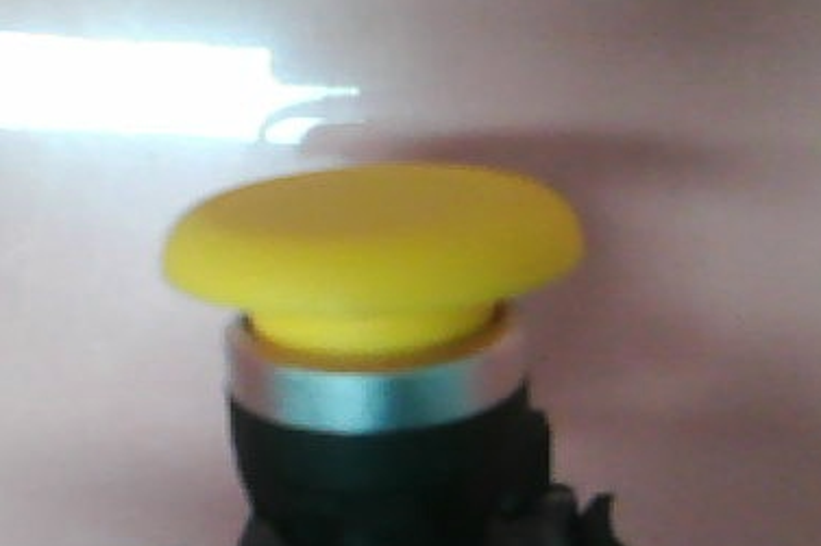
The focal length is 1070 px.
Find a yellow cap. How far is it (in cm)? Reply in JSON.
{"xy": [375, 264], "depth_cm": 8.9}
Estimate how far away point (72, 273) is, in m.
0.16
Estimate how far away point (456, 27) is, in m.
0.15
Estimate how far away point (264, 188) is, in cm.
10.5
